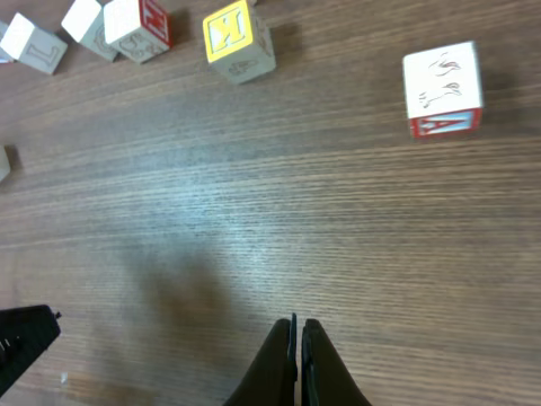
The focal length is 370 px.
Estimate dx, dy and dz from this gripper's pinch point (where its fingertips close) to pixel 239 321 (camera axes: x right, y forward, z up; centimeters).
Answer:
(-2.4, 11.6, -3.3)

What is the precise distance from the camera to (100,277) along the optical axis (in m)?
0.264

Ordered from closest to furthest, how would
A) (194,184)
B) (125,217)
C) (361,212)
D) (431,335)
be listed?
(431,335), (361,212), (194,184), (125,217)

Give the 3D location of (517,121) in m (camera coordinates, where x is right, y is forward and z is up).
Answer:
(0.116, 0.162, 0.038)

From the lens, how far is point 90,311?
0.264m

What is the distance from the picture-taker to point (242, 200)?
22.2 cm

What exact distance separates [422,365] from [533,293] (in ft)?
0.194

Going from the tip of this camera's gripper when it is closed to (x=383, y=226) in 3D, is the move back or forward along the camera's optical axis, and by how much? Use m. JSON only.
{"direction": "forward", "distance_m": 0.088}

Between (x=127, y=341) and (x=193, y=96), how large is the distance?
6.57 inches

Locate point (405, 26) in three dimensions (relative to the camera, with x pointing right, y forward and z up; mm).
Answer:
(74, 193, 96)

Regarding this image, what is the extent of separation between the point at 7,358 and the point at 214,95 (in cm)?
17.9

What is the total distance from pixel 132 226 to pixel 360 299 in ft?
0.532

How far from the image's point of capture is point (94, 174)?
11.15 inches

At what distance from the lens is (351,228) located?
0.190 meters

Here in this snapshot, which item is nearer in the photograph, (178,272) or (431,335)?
(431,335)

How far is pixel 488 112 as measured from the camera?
0.550 ft

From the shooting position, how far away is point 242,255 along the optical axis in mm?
216

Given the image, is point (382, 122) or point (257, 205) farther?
point (257, 205)

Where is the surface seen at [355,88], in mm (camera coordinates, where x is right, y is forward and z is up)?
(48, 200, 64)

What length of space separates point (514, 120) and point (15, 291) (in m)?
0.362

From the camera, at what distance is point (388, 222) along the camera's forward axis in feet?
0.596

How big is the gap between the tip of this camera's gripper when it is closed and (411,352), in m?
0.101

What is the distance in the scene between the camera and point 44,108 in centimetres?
32.3

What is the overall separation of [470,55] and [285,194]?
4.47 inches

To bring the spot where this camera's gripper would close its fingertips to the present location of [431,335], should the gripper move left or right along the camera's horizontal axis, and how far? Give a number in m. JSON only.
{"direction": "right", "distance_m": 0.068}

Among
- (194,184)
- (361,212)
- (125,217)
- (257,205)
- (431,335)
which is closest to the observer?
(431,335)

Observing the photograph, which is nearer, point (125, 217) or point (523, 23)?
point (523, 23)
